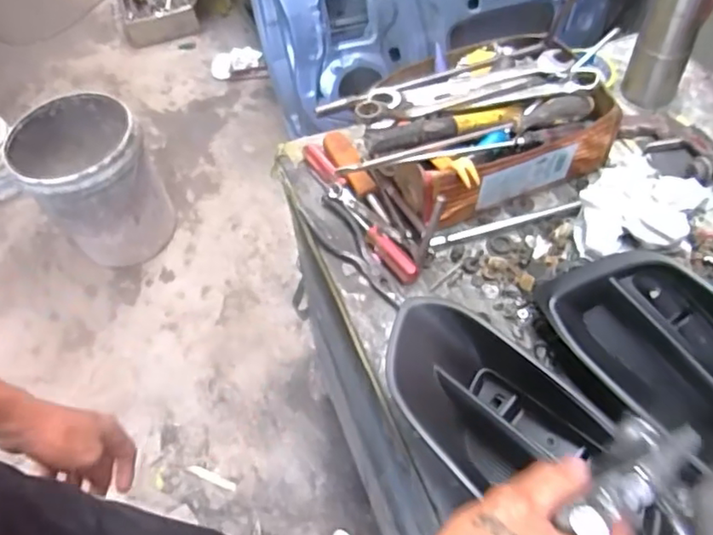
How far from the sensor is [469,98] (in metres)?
0.660

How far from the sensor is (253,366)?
56.79 inches

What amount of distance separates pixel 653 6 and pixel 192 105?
1.563m

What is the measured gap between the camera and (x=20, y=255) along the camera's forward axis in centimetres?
172.2

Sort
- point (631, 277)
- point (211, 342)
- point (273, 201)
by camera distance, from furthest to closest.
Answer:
point (273, 201), point (211, 342), point (631, 277)

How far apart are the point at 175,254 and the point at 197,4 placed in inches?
40.17

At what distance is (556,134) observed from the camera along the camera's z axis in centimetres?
65.3

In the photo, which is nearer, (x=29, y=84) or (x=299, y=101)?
(x=299, y=101)

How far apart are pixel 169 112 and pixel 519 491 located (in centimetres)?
188.2

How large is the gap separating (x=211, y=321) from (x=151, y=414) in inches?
10.73

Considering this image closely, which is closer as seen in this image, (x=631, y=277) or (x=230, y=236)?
(x=631, y=277)

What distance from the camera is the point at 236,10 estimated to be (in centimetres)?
213.7

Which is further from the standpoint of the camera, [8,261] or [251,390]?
[8,261]

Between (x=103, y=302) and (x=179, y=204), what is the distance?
1.119 feet

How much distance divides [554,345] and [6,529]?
1.538ft

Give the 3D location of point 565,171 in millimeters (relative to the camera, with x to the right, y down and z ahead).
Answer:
(244, -112, 697)

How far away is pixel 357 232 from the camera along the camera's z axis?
27.73 inches

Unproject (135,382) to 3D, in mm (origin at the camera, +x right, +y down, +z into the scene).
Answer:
(-527, 277, 1484)

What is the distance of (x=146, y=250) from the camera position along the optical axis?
1650 mm

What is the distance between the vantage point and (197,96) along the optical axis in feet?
6.541

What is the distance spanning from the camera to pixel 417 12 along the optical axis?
1.538 metres

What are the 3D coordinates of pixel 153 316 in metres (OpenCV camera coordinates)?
(-0.520, 0.126, 1.591)

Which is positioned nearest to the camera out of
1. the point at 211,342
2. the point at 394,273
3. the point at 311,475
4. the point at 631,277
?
the point at 631,277
